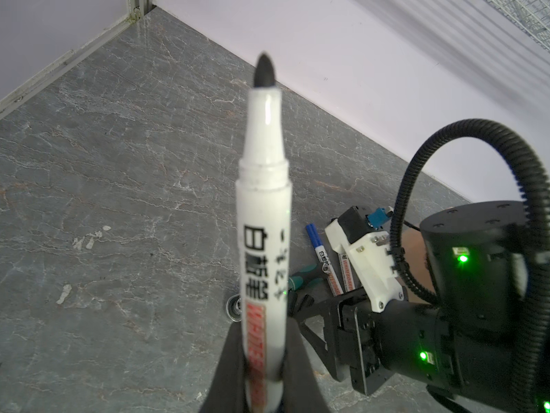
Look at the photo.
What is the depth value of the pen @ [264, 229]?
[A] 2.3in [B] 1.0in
A
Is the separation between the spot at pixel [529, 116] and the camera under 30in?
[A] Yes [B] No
A
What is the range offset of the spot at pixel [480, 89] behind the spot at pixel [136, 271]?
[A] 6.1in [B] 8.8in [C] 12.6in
B
